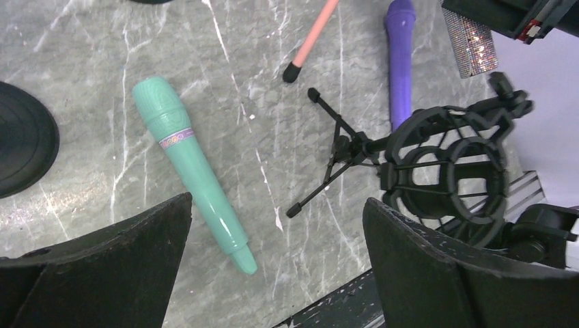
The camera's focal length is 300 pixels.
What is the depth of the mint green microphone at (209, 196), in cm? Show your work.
Real size ≈ 23.4 cm
Edge pixels: (145, 80), (252, 273)
Apparent size = √((252 - 145)² + (273 - 80)²) = 221 px
Distance from the camera = focal length × real size / apparent size = 300 × 23.4 / 221 = 31.8 cm
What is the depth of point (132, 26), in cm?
33.3
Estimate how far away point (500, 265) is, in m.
0.065
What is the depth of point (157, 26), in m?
0.345
